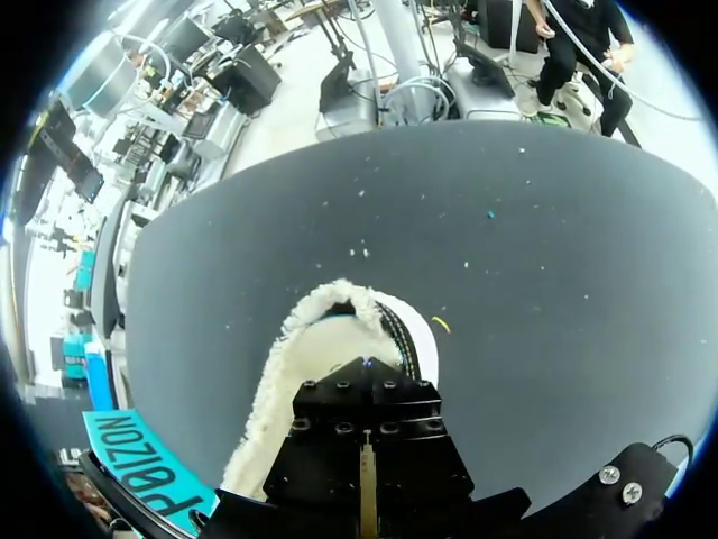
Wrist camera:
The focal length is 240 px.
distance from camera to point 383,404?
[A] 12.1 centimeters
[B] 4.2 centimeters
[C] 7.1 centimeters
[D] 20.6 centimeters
C
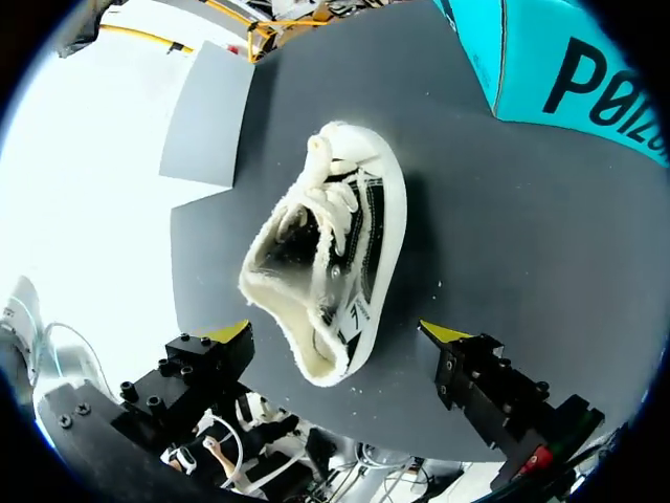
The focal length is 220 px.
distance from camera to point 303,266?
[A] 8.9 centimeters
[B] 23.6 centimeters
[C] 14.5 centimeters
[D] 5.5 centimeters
C
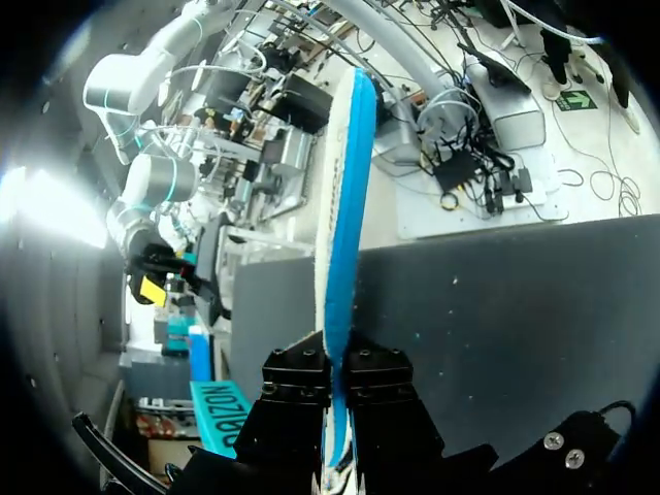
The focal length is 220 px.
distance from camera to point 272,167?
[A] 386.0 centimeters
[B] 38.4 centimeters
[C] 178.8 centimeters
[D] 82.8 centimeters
C
